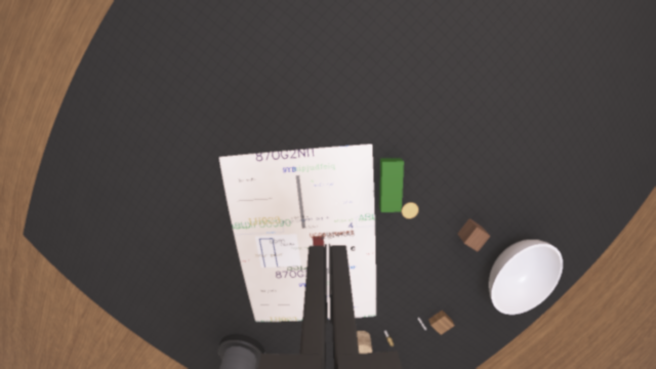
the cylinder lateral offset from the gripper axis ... 6.5 centimetres to the right
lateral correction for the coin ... 12.2 centimetres to the right
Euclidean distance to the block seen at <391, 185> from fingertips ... 29.3 centimetres
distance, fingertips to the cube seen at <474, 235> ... 36.3 centimetres
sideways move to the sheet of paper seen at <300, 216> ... 3.6 centimetres to the left
